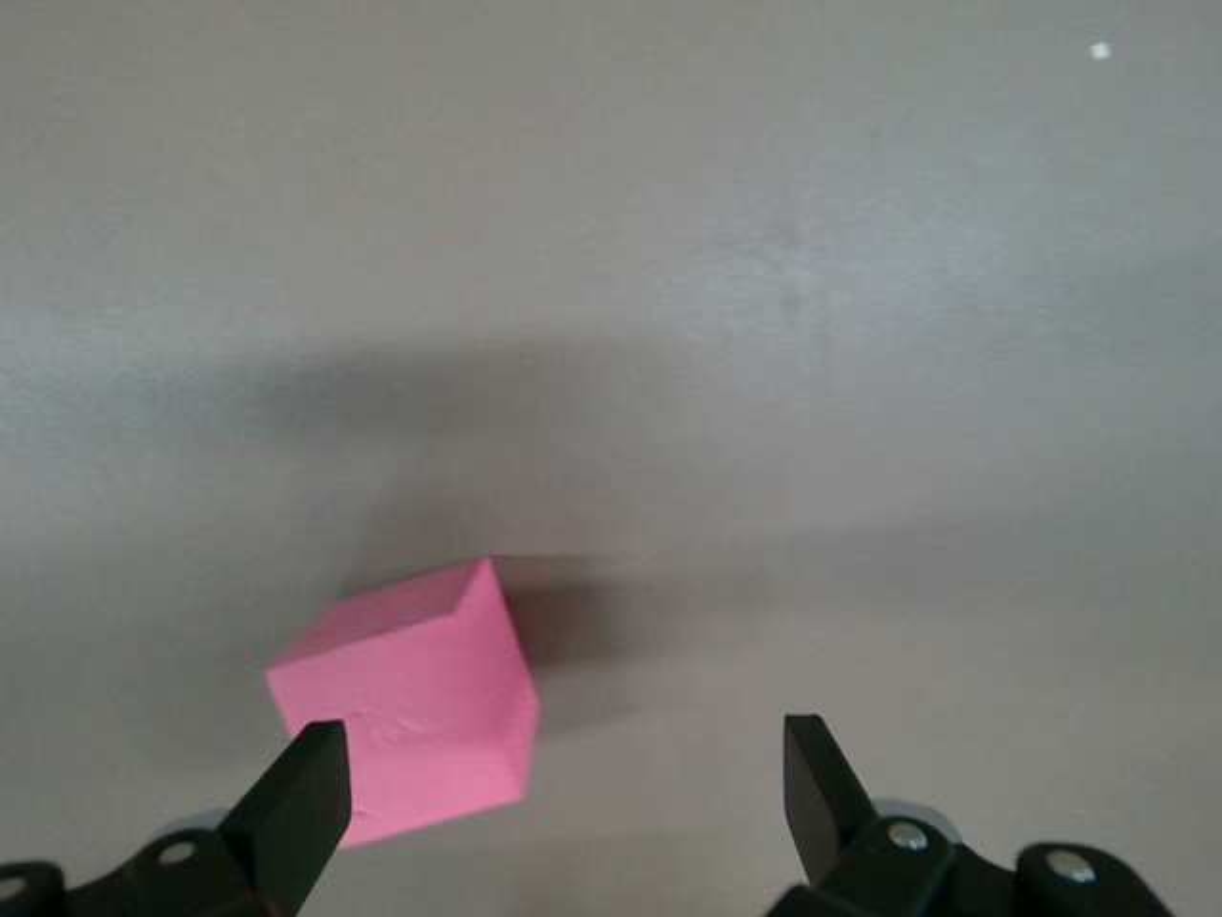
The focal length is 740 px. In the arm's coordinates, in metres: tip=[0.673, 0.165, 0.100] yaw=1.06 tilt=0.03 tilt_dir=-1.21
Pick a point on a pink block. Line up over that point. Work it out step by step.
Pink block: pixel (413, 660)
Going straight down, the gripper lands at: (588, 588)
Gap right in the image ≈ -0.047 m
Gap up in the image ≈ -0.001 m
Image right, in the arm's axes = (cos(yaw), sin(yaw)) = (cos(1.06), sin(1.06)) = (0.489, 0.872)
Image up, in the arm's axes = (-sin(yaw), cos(yaw)) = (-0.872, 0.489)
Move = gap right * image right + gap up * image up = -0.047 * (0.489, 0.872) + (-0.001) * (-0.872, 0.489) = (-0.022, -0.041) m
Target = tip + move = (0.673, 0.165) + (-0.022, -0.041) = (0.651, 0.124) m
Length of the move = sqrt((-0.022)^2 + (-0.041)^2) = 0.047 m
Lined up to begin with (within 0.02 m)? 0.047 >= 0.02, so no
